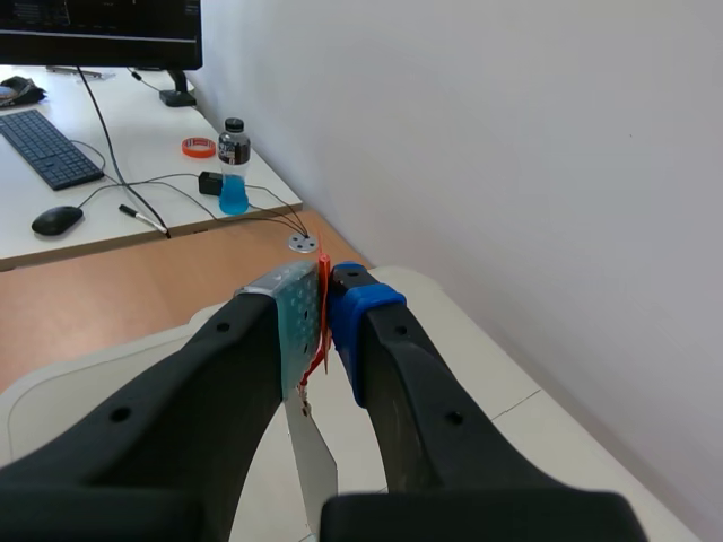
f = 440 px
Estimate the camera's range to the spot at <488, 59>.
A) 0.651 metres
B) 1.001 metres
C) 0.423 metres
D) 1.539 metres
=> A
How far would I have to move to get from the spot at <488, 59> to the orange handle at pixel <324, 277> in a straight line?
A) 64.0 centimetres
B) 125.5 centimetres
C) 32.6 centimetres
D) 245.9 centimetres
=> A
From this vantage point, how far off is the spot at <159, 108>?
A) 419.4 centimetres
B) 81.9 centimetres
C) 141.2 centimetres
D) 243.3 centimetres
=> C
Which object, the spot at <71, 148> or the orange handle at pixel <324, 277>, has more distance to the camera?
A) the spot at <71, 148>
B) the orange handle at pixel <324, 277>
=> A
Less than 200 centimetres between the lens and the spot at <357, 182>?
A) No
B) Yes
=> B
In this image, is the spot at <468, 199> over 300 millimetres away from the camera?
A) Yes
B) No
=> A
